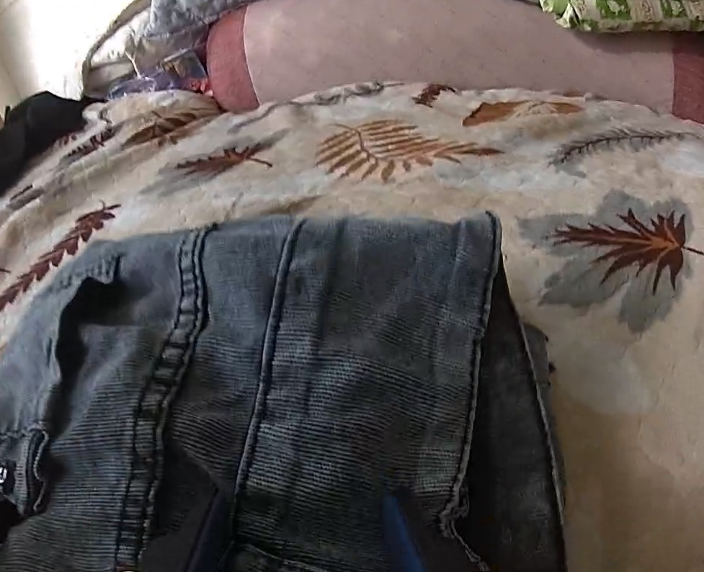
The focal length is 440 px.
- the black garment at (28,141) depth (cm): 66.6
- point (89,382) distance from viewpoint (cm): 12.8
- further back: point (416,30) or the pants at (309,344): point (416,30)
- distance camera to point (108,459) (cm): 10.8
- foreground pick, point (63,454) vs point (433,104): point (63,454)
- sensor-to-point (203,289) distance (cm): 15.0
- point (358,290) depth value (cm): 14.0
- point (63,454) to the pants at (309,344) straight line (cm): 8.7
